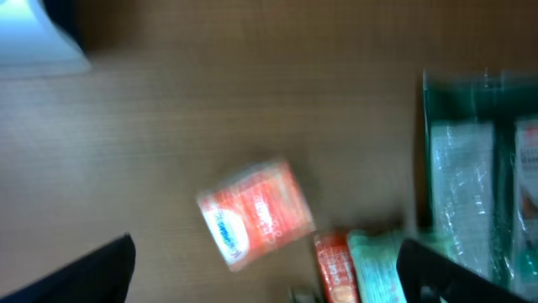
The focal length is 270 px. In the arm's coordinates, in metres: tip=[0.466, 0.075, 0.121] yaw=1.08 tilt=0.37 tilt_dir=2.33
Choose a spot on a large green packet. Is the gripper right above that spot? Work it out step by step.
Large green packet: pixel (477, 108)
Spot straight below the gripper: (249, 187)
Error right in the image ≈ 0.193 m
Error up in the image ≈ 0.061 m
Image right, in the arm's axes = (cos(yaw), sin(yaw)) = (cos(1.08), sin(1.08)) = (0.471, 0.882)
Image up, in the arm's axes = (-sin(yaw), cos(yaw)) = (-0.882, 0.471)
Move = error right × image right + error up × image up = 0.193 × (0.471, 0.882) + 0.061 × (-0.882, 0.471) = (0.037, 0.199) m
New position = tip + move = (0.466, 0.075) + (0.037, 0.199) = (0.503, 0.274) m
Length of the move = √(0.037² + 0.199²) = 0.202 m
Lined up (within 0.02 m)? 0.202 ≥ 0.02, so no
